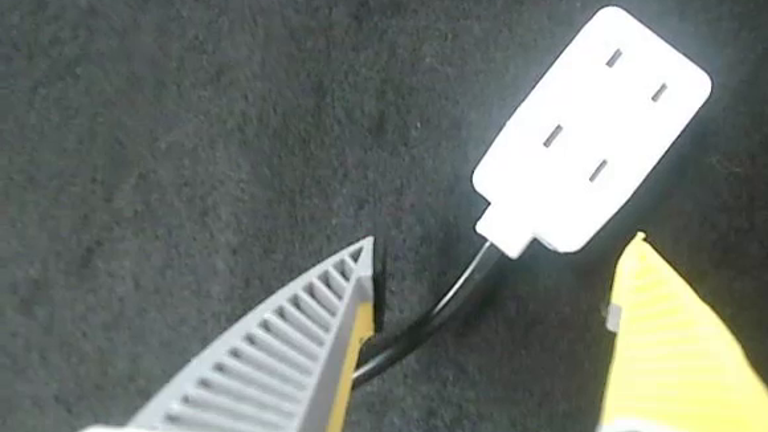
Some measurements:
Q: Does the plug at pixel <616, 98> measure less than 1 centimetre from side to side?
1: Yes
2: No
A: 2: No
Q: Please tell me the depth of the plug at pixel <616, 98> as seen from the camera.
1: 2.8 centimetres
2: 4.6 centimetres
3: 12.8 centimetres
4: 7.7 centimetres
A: 3: 12.8 centimetres
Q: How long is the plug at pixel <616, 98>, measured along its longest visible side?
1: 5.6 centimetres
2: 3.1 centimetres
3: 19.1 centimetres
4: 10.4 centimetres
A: 1: 5.6 centimetres
